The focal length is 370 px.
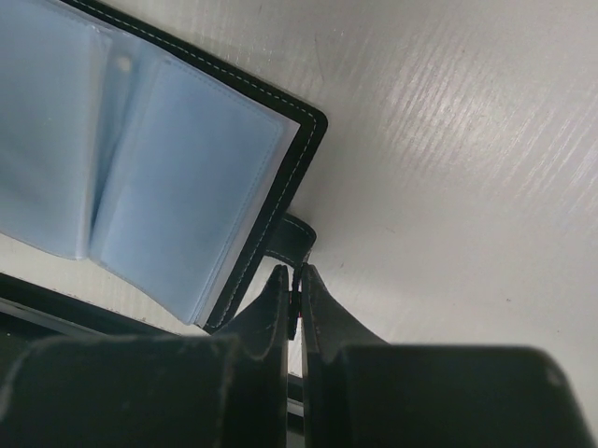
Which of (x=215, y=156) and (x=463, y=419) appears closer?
(x=463, y=419)

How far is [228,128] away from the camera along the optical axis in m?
0.128

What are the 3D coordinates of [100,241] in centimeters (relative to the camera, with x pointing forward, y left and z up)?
(15.9, 8.8, -0.5)

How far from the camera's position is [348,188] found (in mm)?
146

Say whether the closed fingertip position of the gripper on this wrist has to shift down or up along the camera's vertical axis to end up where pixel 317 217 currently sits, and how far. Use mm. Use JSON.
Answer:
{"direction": "up", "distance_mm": 23}

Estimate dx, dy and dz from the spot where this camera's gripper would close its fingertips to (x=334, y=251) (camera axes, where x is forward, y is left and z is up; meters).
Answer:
(0.009, -0.016, 0.008)

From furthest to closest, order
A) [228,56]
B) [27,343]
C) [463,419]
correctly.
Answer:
[27,343] → [228,56] → [463,419]

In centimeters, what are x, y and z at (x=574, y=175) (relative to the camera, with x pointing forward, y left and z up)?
(13.4, -10.2, 2.0)

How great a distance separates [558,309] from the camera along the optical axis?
0.515 feet

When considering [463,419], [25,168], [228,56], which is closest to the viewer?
[463,419]

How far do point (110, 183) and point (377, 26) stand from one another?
0.116m

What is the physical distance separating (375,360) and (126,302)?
7.14 inches

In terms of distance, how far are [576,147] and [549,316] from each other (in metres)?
0.075

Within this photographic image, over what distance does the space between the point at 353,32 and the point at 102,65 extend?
0.293 feet

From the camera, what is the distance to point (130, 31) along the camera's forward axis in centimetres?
12.8

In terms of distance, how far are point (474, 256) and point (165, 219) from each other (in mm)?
128

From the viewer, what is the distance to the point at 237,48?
12.9 centimetres

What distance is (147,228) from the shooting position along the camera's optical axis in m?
0.151

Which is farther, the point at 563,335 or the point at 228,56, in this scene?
the point at 563,335

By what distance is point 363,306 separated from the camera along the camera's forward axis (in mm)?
168

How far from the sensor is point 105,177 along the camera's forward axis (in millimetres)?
146

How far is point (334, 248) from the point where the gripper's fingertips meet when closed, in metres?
0.020

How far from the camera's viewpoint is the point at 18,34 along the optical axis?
130 mm

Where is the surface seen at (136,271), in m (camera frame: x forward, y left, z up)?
(0.162, 0.073, -0.019)

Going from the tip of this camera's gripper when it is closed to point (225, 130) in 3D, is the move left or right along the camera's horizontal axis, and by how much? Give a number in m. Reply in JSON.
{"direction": "left", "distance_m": 0.025}

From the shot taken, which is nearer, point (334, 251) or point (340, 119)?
point (340, 119)

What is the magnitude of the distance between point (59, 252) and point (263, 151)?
113 millimetres
